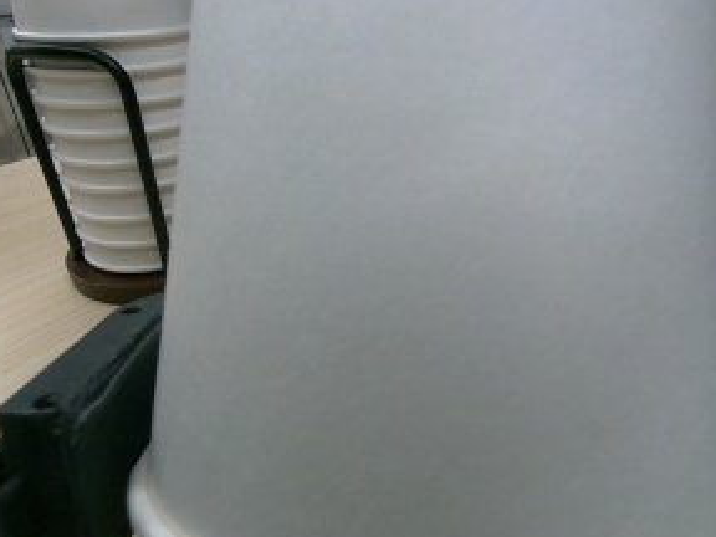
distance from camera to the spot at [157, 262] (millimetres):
295
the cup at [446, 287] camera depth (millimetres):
51
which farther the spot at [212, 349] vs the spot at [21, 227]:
spot at [21, 227]
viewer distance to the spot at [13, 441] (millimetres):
63
